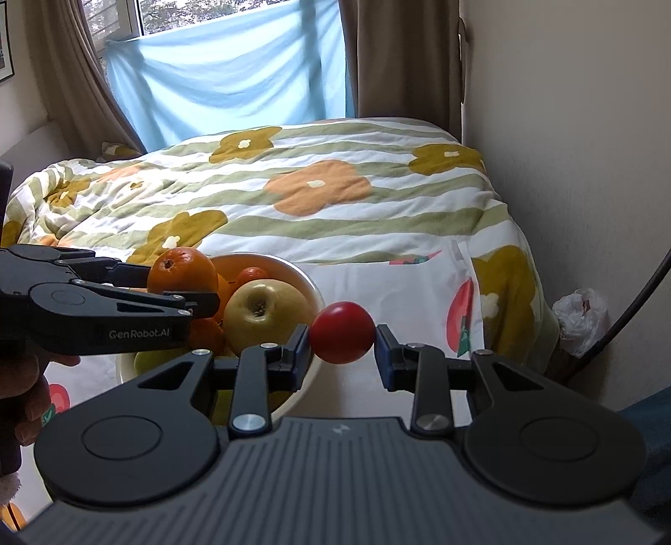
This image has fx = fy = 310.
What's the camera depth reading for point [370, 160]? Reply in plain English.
Maybe 90.9 cm.
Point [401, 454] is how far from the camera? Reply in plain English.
Close to 4.9 cm.
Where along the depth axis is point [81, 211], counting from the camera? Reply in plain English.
Point [81, 211] sits about 89.9 cm away.
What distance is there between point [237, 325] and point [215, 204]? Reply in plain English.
approx 67.7 cm
